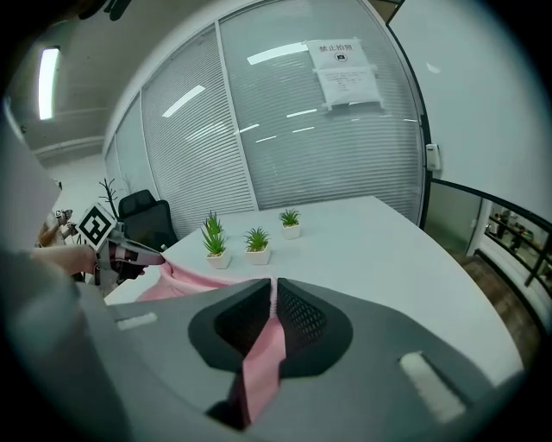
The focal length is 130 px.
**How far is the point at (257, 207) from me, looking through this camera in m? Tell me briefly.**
Close to 0.854 m.

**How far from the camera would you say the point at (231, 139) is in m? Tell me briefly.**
Roughly 0.728 m from the viewpoint.

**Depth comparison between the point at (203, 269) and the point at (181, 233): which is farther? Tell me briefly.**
The point at (181, 233), I'd say.

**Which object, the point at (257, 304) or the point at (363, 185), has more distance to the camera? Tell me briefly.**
The point at (363, 185) is the more distant one.

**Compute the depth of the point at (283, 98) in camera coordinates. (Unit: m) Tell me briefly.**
It's about 0.579 m away.

